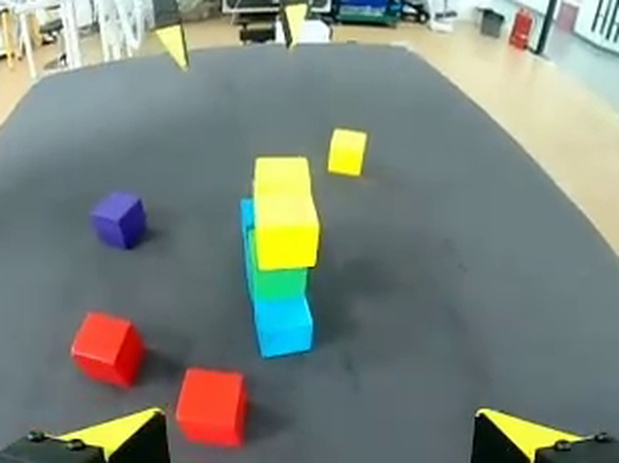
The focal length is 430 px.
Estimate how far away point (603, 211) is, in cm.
181.0
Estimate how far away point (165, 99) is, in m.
0.483
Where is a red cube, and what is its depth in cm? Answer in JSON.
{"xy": [209, 411], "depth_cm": 19.2}
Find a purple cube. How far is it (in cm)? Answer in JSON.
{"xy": [119, 213], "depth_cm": 28.4}
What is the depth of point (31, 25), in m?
2.532
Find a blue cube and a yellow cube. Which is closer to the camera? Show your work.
Blue cube: at (285, 321), depth ≈ 23.7 cm
Yellow cube: at (285, 213), depth ≈ 20.6 cm
Comparison: 20.6 < 23.7
Closer: yellow cube
